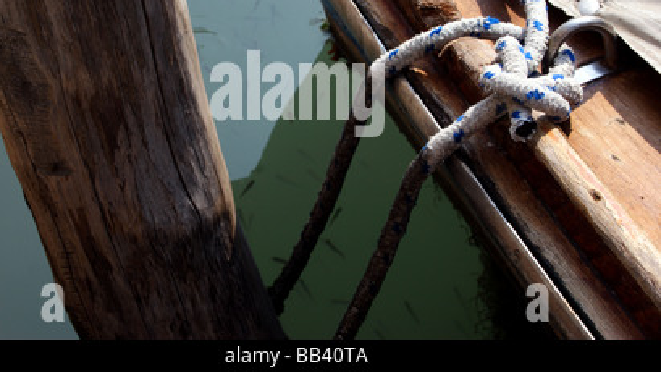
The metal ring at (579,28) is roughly 5.1 centimeters across.
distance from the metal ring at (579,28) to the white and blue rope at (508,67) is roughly 7.2 centimeters
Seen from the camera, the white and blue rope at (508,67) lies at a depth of 83.5 centimeters.
